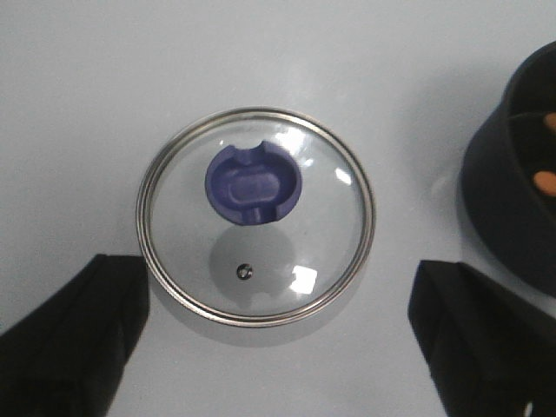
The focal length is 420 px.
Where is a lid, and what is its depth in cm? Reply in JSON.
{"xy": [255, 210], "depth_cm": 26.5}
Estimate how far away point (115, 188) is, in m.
0.327
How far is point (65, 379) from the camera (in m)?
0.065
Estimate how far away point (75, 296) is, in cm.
8.4
